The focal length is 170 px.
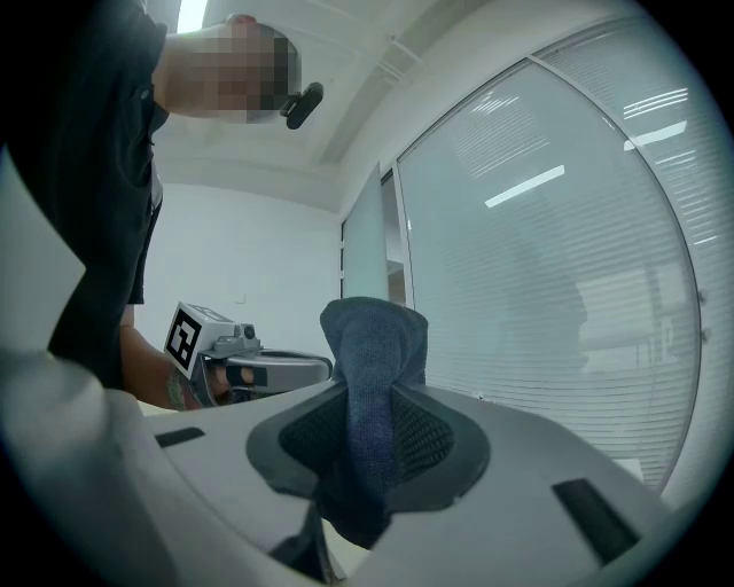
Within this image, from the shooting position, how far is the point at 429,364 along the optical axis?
29.89 inches

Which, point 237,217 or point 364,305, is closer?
point 364,305

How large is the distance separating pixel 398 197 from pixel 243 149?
1990mm

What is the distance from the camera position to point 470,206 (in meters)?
0.623

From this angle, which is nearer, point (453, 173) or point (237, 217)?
point (453, 173)

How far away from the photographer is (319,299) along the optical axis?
1.583 metres

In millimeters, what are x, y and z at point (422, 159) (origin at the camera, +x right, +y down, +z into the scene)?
(324, -790, 860)

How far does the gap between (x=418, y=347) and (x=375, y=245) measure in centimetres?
96.2

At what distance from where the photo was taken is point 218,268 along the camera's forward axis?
3.794 ft

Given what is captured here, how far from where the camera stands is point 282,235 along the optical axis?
4.858 feet

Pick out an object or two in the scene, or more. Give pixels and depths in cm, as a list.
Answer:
- dark blue fabric [373, 380]: 9.7 cm

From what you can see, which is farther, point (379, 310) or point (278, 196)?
point (278, 196)

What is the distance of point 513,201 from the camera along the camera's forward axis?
1.542 feet

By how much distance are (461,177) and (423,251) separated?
0.403 meters

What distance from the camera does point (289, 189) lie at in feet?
5.302

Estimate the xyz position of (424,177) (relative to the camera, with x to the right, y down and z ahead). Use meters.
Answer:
(0.320, -0.653, 0.849)

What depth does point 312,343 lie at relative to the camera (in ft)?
4.874

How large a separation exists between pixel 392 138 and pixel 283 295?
5.183 ft
